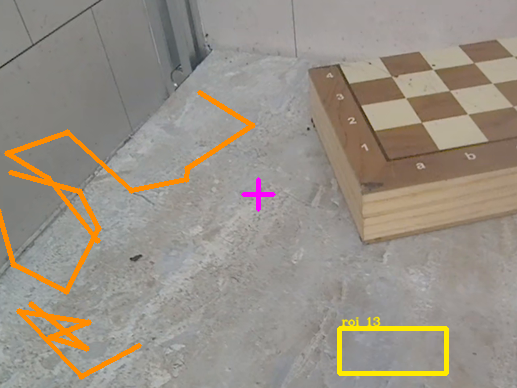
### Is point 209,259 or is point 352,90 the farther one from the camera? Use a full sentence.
Of point 209,259 and point 352,90, the camera is farther from point 352,90.

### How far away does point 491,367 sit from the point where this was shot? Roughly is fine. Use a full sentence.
Point 491,367 is at a depth of 20 cm.

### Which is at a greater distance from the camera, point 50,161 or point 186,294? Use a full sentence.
Comparing how far point 50,161 and point 186,294 are from the camera, the farther is point 50,161.

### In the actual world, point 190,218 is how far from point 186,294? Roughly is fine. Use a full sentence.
Point 190,218 and point 186,294 are 5 cm apart.

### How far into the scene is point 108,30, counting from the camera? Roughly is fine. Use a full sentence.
The distance from the camera to point 108,30 is 44 cm.

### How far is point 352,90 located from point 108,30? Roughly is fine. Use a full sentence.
The actual distance between point 352,90 and point 108,30 is close to 21 cm.

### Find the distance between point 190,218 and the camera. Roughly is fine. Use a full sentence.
The camera's distance to point 190,218 comes out to 30 cm.

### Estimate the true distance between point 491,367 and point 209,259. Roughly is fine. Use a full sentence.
The actual distance between point 491,367 and point 209,259 is close to 14 cm.

